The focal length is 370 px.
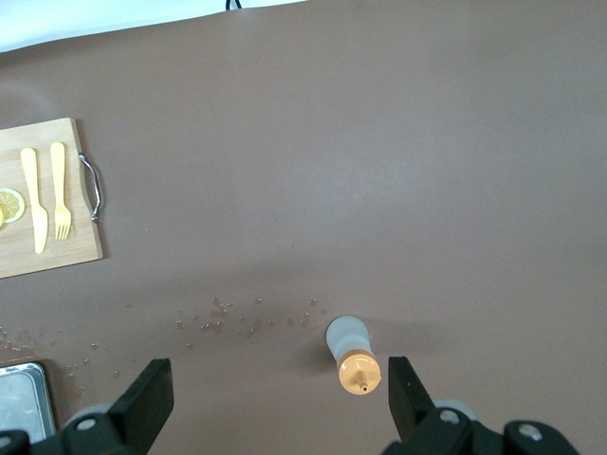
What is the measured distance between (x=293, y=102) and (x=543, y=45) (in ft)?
1.403

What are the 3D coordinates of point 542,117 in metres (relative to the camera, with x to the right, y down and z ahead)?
(0.397, -0.188, 0.609)

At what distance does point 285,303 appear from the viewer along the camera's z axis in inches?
24.38

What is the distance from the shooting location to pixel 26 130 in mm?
597

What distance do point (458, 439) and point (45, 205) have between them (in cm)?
69.1

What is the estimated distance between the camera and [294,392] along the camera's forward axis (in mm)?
624

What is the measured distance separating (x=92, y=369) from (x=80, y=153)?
36.7 centimetres

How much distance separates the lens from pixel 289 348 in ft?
2.039

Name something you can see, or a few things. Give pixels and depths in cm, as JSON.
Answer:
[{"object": "sauce", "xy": [354, 355], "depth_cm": 46.2}]

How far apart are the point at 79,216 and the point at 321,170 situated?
0.407m

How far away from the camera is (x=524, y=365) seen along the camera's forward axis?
62.3 cm

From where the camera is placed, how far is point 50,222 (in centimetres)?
59.7

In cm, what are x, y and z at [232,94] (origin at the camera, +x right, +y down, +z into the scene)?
(-12.1, -22.4, 60.9)

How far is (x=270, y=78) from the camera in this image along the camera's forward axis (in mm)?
608

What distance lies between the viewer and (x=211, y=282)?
0.618 meters

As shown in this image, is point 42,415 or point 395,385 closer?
point 395,385

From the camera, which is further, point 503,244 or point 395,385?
point 503,244

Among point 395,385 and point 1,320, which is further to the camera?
point 1,320
